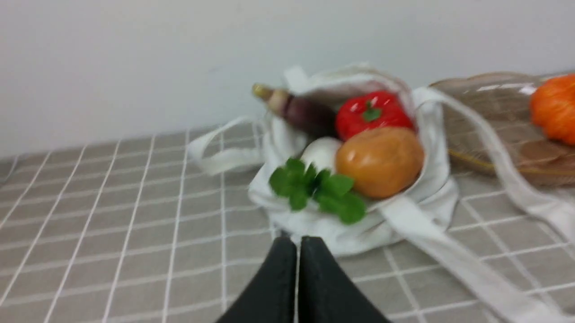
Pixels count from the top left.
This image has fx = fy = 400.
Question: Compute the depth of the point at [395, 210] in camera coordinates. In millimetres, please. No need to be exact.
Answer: 314

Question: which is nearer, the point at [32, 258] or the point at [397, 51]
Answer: point at [32, 258]

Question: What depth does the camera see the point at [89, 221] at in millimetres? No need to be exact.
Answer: 429

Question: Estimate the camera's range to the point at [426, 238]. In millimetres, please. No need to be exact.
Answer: 292

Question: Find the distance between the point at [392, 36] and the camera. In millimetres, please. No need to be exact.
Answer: 585

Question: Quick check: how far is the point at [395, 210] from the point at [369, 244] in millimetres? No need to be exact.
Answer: 44

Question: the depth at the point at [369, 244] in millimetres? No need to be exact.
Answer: 342

